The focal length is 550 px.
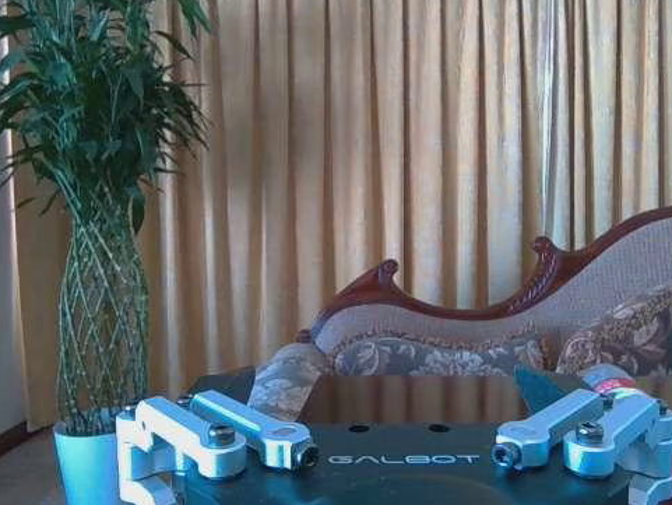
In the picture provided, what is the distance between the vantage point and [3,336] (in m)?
2.630

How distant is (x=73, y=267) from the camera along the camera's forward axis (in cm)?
189.5

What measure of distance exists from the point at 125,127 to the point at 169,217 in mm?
793

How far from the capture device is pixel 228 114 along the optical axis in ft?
8.498

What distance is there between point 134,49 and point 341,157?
0.979 metres

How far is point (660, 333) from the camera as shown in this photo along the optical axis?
1658 mm

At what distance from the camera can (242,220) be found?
2.623 meters

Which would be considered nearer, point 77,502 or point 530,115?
point 77,502

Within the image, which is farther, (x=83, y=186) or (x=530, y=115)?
(x=530, y=115)

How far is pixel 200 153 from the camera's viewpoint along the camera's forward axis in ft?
8.566

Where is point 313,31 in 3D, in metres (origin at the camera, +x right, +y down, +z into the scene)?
(-0.101, -1.018, 2.529)

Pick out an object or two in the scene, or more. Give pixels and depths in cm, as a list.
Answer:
- tall plant (98, 172): 191.2 cm
- sofa (566, 312): 190.9 cm

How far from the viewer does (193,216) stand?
263.8 centimetres

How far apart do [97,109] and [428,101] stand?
138.6 centimetres

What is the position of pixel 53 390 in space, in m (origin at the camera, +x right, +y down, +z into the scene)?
(-1.299, 0.638, 2.579)

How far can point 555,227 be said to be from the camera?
2440 mm

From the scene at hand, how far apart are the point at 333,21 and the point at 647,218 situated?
5.205ft
